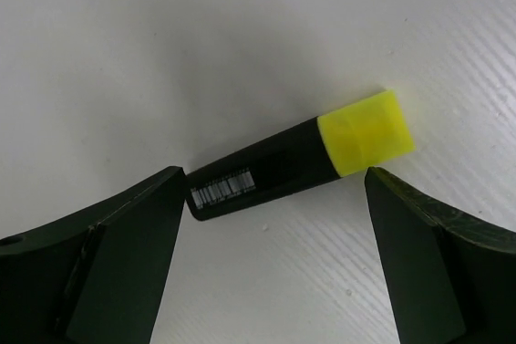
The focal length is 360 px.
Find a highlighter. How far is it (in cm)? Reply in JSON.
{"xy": [268, 172], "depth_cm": 15.2}
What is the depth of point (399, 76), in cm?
14.7
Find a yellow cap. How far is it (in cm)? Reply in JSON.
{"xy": [367, 131], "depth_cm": 14.0}
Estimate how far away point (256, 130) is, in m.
0.165
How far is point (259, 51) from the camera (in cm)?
15.9
